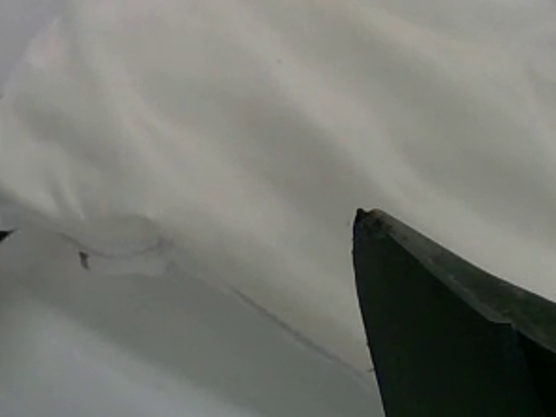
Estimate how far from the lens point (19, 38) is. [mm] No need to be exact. 551
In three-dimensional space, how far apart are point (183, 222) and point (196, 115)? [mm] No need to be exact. 40
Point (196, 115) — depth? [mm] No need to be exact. 277
